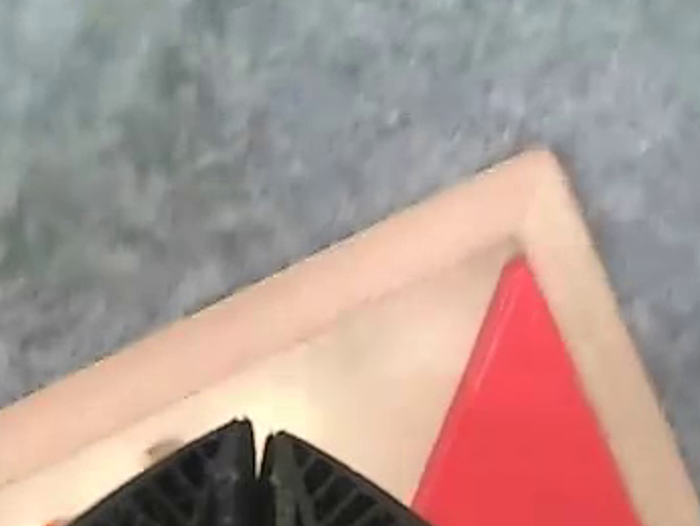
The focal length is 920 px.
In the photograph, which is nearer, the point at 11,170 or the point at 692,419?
the point at 11,170

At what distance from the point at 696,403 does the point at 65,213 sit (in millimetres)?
109

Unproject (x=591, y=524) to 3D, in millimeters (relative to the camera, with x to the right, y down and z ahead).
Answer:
(40, 43, 152)

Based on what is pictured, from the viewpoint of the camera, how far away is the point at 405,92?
0.475 feet

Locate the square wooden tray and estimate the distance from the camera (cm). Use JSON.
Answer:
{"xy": [326, 300], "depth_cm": 14.6}

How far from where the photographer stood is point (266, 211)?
0.145 meters

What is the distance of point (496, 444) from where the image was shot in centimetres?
14.9

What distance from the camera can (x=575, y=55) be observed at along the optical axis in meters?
0.147

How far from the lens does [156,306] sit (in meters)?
0.145

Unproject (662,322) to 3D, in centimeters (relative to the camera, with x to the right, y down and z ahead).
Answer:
(5.2, 1.0, 15.6)

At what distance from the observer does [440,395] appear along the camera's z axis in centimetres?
15.3

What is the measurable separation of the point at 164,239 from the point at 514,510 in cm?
7.2

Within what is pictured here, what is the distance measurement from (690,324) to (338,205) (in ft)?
0.205

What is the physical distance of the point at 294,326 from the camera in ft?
0.478

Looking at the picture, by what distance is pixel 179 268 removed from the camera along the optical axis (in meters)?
0.145
